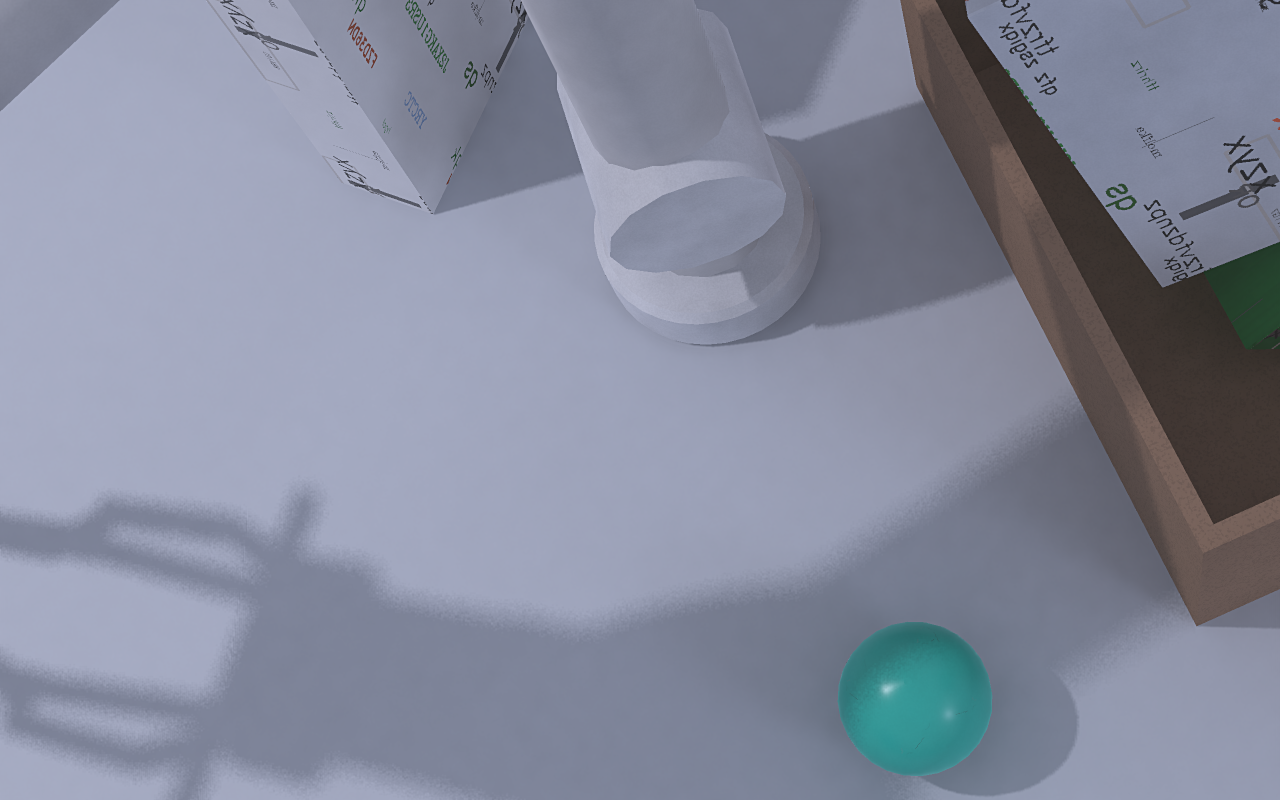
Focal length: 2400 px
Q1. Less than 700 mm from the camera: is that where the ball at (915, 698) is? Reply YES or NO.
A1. NO

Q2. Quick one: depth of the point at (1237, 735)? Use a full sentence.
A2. The distance from the camera to the point at (1237, 735) comes out to 1043 mm.

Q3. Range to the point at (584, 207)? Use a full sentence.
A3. The point at (584, 207) lies at roughly 1189 mm from the camera.

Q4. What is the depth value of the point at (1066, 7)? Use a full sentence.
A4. From the look of it, the point at (1066, 7) is 896 mm from the camera.

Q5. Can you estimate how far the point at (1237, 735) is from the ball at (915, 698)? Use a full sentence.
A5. The vector from the ball at (915, 698) to the point at (1237, 735) has a length of 149 mm.

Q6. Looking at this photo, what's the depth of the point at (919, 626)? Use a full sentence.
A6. The camera is separated from the point at (919, 626) by 1033 mm.

